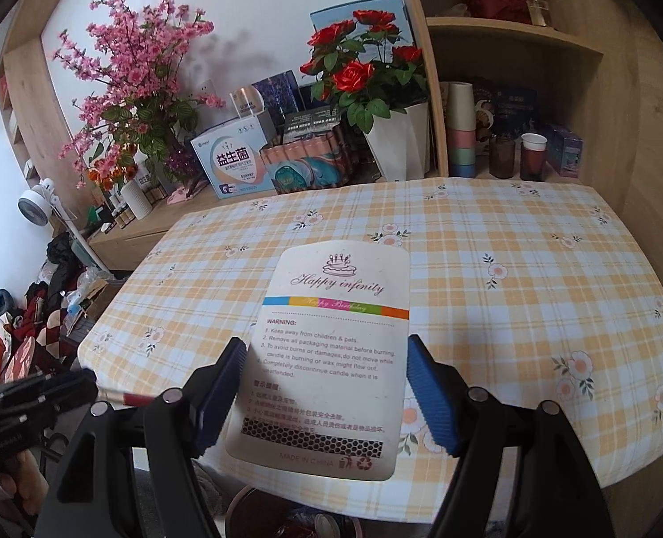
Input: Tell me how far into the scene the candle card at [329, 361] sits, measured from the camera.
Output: 10.6 cm
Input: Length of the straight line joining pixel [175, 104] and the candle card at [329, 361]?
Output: 114.9 cm
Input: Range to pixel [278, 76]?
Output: 63.9 cm
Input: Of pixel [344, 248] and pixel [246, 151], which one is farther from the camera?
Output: pixel [246, 151]
